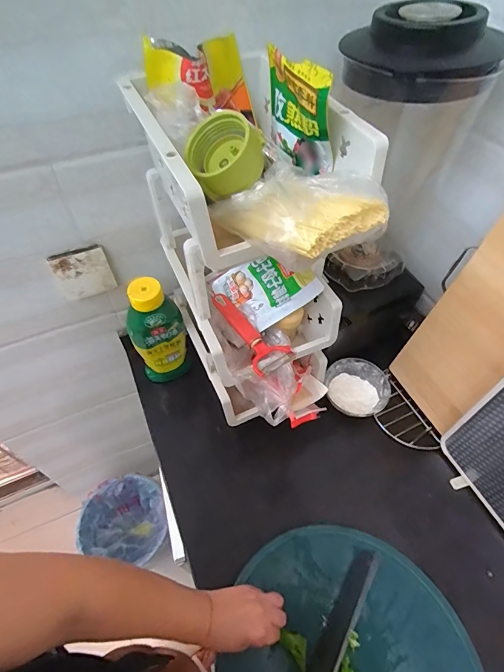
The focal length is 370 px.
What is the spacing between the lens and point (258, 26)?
49.0cm

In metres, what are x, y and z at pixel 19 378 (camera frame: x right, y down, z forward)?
(-0.466, 0.084, 0.746)

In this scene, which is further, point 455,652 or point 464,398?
point 464,398

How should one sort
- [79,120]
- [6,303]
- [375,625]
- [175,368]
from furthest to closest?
[175,368]
[6,303]
[375,625]
[79,120]

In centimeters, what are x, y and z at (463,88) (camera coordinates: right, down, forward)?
(24.7, -28.8, 43.4)

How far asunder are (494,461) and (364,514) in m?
0.22

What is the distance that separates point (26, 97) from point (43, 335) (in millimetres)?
381

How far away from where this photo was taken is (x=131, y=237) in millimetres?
606

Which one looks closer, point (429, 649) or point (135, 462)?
point (429, 649)

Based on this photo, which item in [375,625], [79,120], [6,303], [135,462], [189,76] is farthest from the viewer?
[135,462]

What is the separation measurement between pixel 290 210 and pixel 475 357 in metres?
0.46

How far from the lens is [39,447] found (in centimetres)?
93.7

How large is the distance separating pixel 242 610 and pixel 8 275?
57.2cm

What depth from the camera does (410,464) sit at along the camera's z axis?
0.66 meters

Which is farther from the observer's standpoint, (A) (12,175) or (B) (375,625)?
(B) (375,625)

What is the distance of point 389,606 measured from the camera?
0.53 m

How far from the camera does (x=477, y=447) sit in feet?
1.95

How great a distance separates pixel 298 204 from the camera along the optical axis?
306mm

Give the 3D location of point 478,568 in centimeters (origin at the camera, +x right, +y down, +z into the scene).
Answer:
(34.9, 35.7, 57.2)

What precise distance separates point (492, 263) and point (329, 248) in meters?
0.37

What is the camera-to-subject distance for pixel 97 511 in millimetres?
1092

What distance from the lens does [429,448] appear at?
67.3 cm

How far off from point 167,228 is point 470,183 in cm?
48.5
